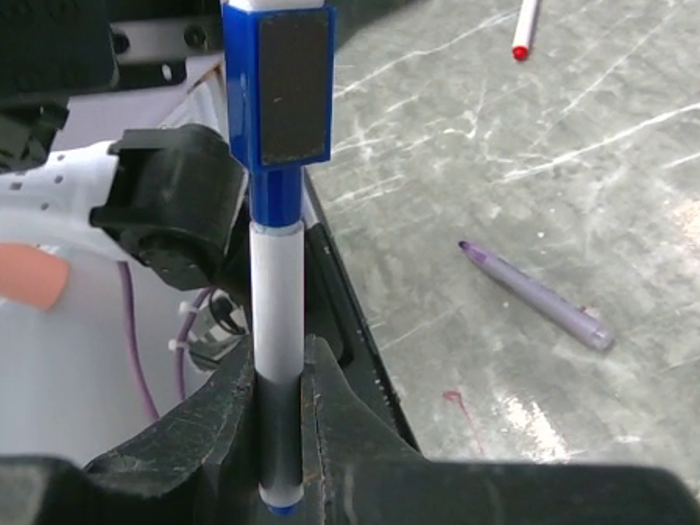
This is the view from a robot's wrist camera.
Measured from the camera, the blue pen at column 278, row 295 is 10.4cm away.
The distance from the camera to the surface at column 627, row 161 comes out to 34.1cm.
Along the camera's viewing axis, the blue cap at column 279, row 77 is 8.4cm out.
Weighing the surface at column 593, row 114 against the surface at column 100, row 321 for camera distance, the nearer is the surface at column 593, row 114.
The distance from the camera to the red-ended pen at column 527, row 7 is 41.7cm.
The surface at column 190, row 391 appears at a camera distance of 46.5cm.
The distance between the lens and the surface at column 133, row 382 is 51.7cm.
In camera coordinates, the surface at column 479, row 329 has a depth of 35.1cm.
